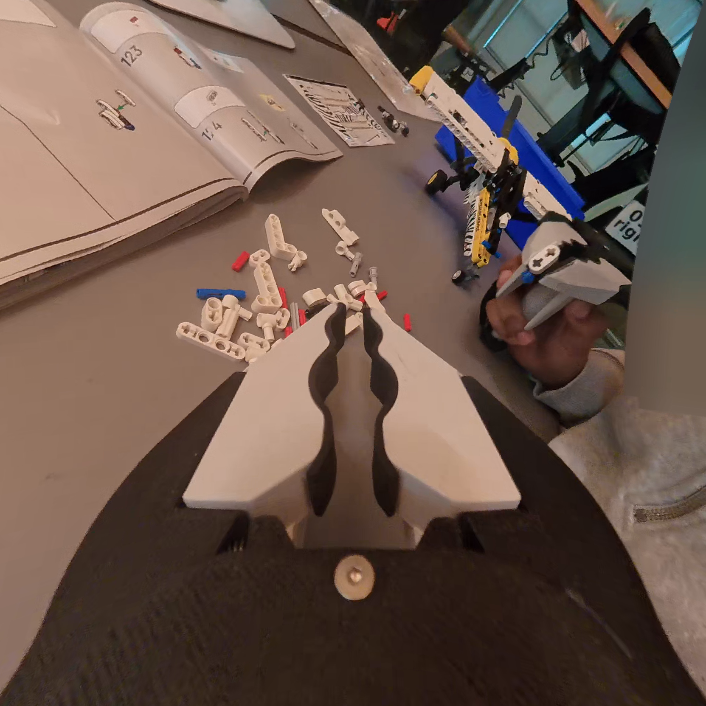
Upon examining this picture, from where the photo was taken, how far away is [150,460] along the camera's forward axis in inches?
2.88

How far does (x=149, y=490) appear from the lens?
0.221 feet

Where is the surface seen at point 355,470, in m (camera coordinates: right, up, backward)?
(0.002, -0.060, -0.177)

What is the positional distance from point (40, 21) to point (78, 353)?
0.169m

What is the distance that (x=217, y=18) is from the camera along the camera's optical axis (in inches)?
12.96

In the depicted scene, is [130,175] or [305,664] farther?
[130,175]

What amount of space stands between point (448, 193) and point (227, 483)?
54.2cm

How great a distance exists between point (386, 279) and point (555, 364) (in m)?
0.165

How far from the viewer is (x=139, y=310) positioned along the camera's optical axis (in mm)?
152

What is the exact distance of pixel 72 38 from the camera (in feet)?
0.566

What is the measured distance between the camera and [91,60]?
173mm

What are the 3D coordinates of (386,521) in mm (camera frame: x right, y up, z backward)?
(17, -84, -173)

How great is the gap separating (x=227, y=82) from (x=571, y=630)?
34.3 centimetres

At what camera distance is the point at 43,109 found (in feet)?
0.479

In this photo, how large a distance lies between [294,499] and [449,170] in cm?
64.3

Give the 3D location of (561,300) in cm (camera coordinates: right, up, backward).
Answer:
(13.2, 3.3, -21.1)

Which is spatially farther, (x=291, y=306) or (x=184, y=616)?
(x=291, y=306)

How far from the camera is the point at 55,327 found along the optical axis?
0.131 m

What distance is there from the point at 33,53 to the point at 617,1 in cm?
744.2

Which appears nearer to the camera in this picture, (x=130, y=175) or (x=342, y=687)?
(x=342, y=687)

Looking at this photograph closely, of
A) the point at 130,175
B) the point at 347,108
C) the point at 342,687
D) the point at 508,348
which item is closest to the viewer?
the point at 342,687

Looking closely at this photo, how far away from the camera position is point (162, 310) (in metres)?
0.158

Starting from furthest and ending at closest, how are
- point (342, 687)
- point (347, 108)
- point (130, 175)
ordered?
1. point (347, 108)
2. point (130, 175)
3. point (342, 687)
